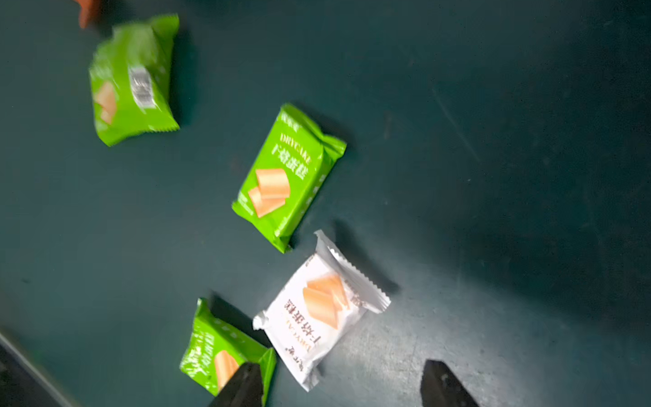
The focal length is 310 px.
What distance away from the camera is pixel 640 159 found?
0.132 meters

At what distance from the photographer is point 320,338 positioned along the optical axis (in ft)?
0.592

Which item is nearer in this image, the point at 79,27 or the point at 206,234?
the point at 206,234

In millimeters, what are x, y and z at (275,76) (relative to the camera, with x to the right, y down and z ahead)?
(-35, -82, 216)

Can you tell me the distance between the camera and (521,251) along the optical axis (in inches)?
5.90

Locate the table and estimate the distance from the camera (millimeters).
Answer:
(549,225), 146 millimeters

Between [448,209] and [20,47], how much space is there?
51.4cm

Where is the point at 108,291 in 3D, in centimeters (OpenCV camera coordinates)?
(-20.3, 7.7, 28.8)

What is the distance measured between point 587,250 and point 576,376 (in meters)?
0.055

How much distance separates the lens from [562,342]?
14.1 centimetres

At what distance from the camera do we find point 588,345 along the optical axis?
0.137 metres

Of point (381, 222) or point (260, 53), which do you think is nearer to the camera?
point (381, 222)

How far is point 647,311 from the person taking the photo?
0.423ft

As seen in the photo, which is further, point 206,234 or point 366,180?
point 206,234

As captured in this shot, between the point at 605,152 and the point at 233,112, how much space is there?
0.725 feet

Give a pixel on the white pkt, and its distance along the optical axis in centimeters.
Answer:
[320,310], 17.8 centimeters

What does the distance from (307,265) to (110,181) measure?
0.746 ft

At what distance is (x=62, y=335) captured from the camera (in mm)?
320

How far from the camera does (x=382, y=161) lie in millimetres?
182
